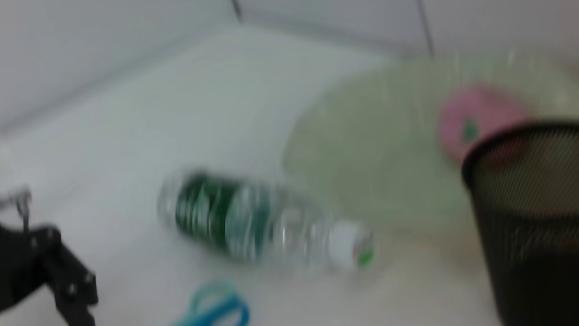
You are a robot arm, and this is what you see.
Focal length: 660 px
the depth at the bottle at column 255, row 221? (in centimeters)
Close to 46.0 cm.
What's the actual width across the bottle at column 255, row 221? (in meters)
0.054 m, roughly.
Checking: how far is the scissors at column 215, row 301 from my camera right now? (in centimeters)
The scissors at column 215, row 301 sits about 47.6 cm away.
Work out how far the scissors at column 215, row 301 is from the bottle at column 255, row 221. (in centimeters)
They're about 6.8 cm apart.
